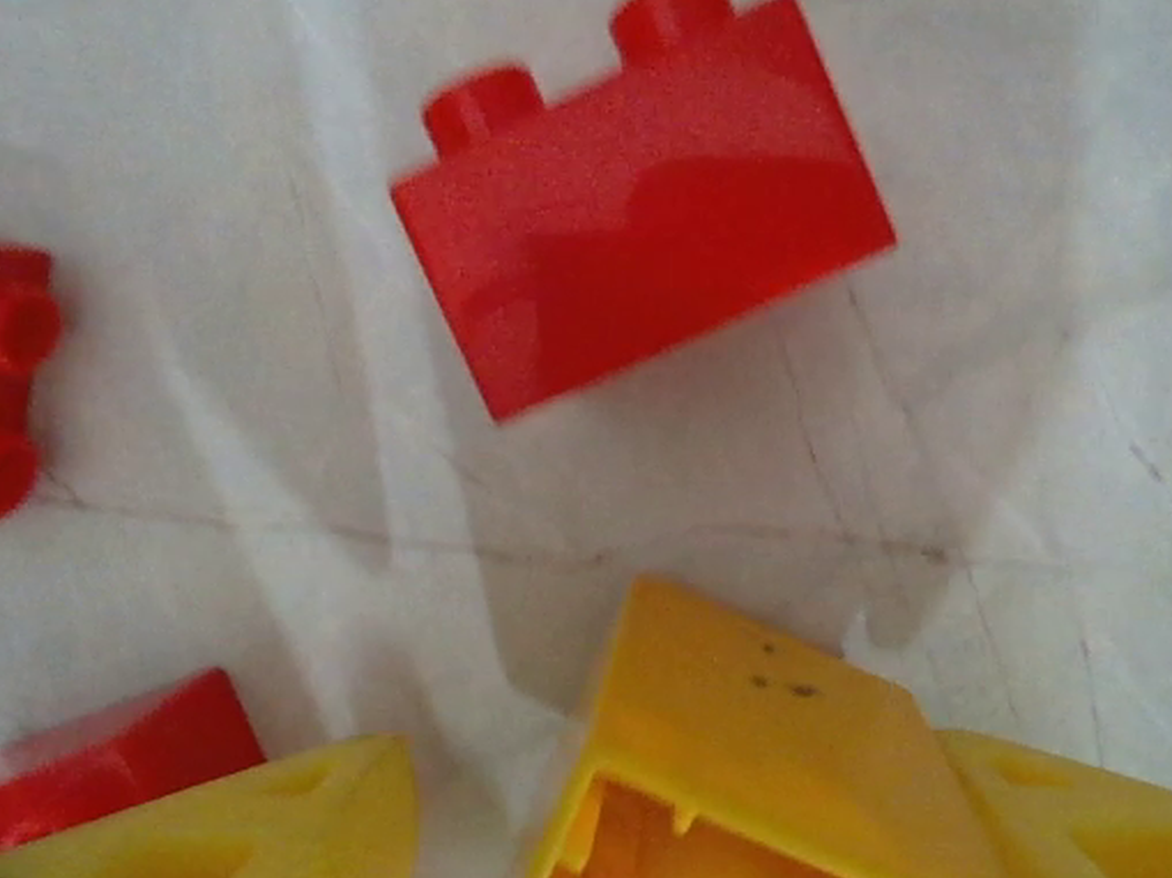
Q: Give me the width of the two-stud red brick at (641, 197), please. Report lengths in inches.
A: About 0.7 in, judging by the image.
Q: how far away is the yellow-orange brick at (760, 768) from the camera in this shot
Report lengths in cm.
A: It's about 6.8 cm away.
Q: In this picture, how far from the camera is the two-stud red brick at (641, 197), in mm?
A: Around 63 mm.
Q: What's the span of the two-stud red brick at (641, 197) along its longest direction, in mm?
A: Roughly 31 mm at its longest.
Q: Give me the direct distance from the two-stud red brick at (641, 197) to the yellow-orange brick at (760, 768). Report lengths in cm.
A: About 4.3 cm, straight-line.
